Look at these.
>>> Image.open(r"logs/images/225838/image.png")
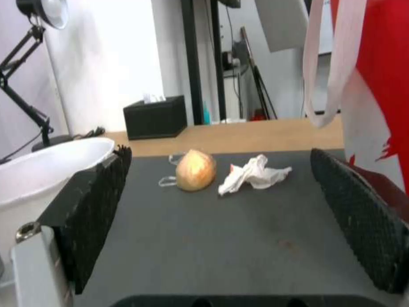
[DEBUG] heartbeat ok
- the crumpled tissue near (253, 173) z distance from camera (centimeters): 40.5
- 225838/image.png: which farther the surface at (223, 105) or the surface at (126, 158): surface at (223, 105)
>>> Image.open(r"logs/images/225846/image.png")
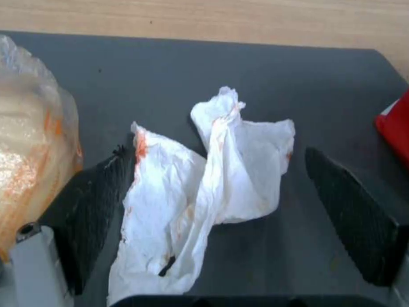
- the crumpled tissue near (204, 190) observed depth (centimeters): 11.4
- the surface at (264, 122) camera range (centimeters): 17.8
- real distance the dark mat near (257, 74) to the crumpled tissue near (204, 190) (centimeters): 14.1
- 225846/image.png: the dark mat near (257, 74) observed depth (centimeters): 22.0
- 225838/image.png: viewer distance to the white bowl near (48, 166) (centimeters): 46.7
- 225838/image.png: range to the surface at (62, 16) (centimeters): 75.3
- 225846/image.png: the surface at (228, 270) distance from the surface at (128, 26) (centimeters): 20.6
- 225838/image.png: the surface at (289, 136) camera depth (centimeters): 61.8
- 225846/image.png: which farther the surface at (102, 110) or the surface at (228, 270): surface at (102, 110)
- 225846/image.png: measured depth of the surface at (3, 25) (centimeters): 19.4
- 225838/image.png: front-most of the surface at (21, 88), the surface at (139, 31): surface at (139, 31)
